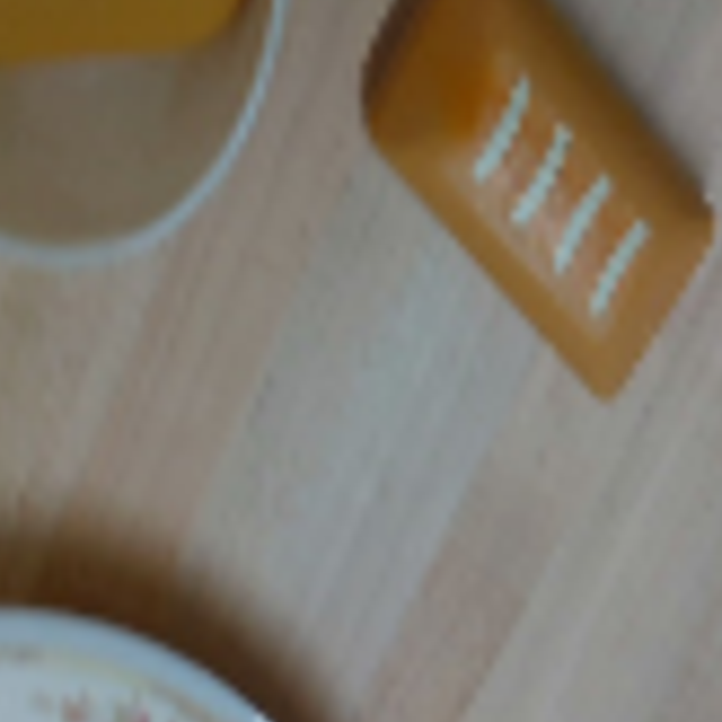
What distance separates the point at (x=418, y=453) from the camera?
33.2 centimeters
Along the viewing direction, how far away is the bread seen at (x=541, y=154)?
29.0 centimeters
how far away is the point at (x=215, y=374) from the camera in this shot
32.7 centimeters
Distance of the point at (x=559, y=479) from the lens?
33.3 centimeters
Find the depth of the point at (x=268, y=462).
33.4 centimeters
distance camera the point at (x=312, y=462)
33.4 centimeters
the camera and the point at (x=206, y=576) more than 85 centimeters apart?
no
